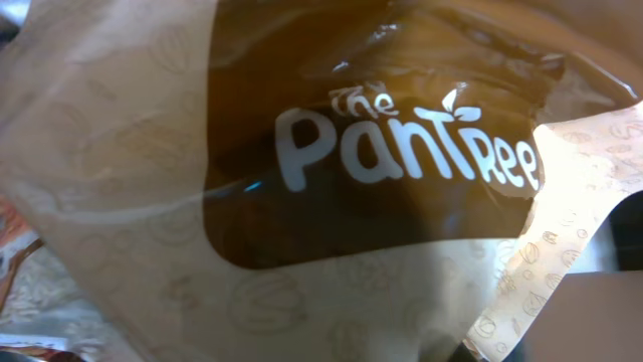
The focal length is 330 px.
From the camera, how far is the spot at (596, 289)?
around 26.3 in

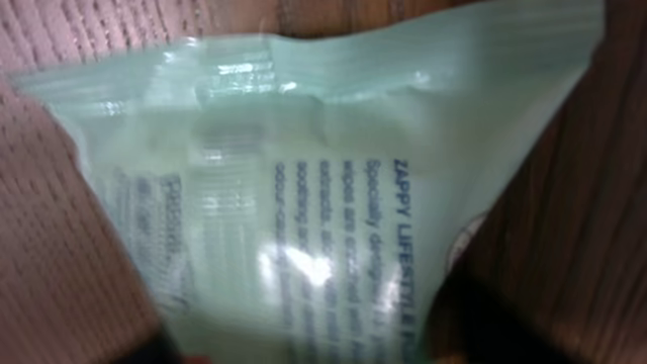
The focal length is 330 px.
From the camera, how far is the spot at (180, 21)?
around 2.6 in

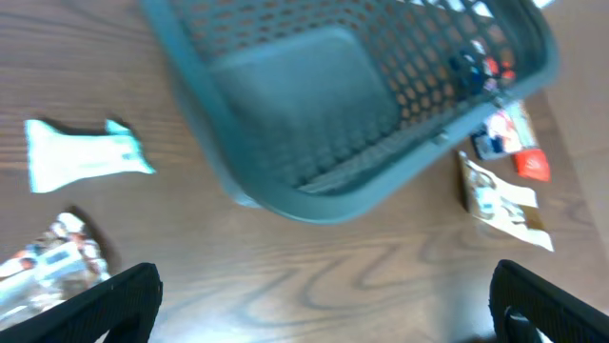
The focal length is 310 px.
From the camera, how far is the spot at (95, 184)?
around 15.5 in

